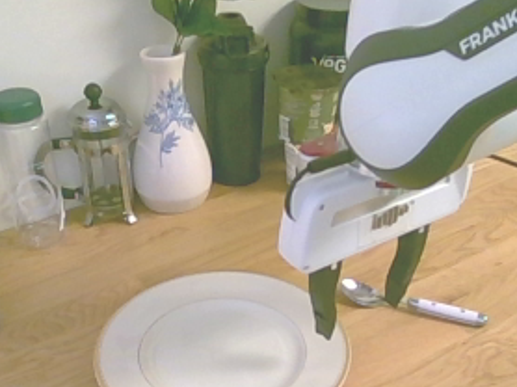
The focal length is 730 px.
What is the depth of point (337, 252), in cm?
62.0
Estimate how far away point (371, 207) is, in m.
0.619
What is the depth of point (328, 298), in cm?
65.9
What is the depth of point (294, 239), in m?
0.596
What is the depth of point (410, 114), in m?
0.423
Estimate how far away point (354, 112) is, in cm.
45.1
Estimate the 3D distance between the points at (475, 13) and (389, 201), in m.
0.254
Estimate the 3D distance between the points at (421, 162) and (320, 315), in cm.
27.4
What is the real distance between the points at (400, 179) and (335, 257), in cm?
17.4
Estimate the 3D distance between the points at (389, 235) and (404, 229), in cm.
1.8
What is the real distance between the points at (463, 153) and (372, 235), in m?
0.212
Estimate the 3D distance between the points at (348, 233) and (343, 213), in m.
0.022
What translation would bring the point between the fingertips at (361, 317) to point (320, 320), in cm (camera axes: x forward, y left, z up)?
-2.9, 4.4, -0.2
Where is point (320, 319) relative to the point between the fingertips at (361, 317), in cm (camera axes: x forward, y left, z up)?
-3.1, 4.4, -0.1
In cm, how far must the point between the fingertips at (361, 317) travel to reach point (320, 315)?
5.7
